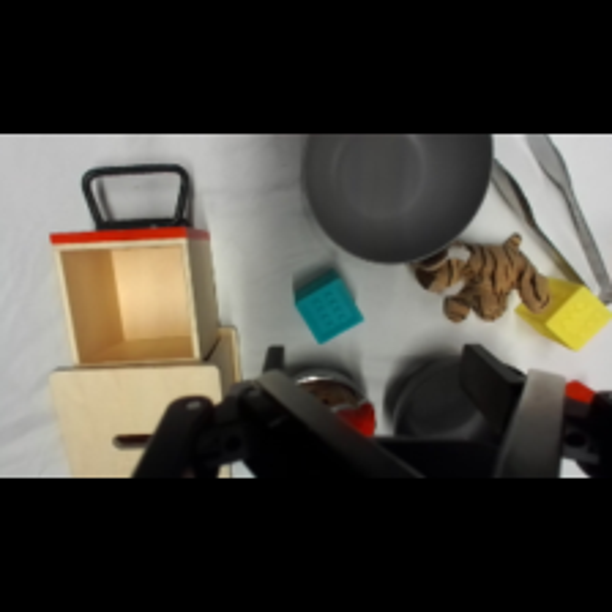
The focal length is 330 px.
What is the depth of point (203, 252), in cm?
34.8
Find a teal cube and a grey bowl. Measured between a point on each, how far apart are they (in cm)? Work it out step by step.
Teal cube: at (326, 304), depth ≈ 35.6 cm
Grey bowl: at (386, 198), depth ≈ 37.2 cm
Offset in the image plane ≈ 13.9 cm
Depth offset = 37.2 − 35.6 = 1.6 cm
Distance = √(offset in the image plane² + depth offset²) = √(13.9² + 1.6²) = 14.0 cm
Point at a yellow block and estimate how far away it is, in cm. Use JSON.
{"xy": [575, 315], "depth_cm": 36.8}
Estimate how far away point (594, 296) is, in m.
0.36
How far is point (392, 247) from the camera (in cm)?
35.5
